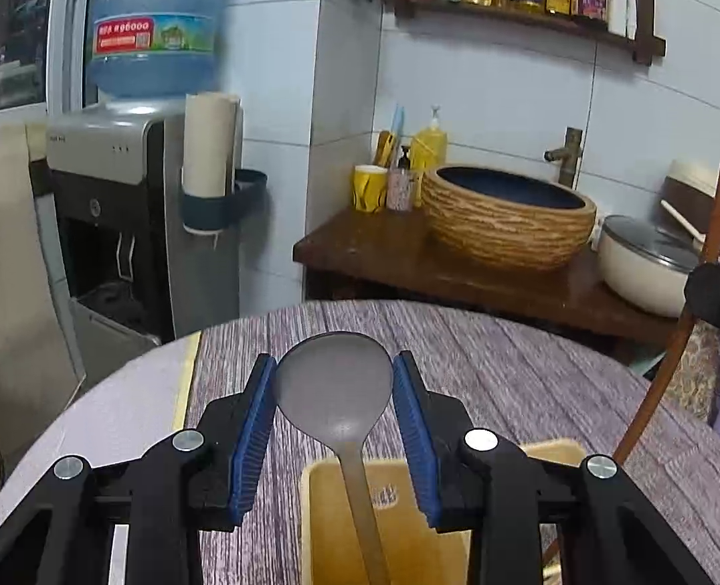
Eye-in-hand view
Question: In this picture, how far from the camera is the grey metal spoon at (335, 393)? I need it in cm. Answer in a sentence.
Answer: Judging by eye, the grey metal spoon at (335, 393) is 11.5 cm from the camera.

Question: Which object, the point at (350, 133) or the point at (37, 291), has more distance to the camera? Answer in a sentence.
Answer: Comparing the point at (37, 291) and the point at (350, 133), the more distant object is the point at (350, 133).

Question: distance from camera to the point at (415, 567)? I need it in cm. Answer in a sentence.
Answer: Seen from the camera, the point at (415, 567) lies at a depth of 20.1 cm.

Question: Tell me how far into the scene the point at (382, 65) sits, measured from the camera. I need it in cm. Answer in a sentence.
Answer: The distance between the lens and the point at (382, 65) is 99.1 cm.

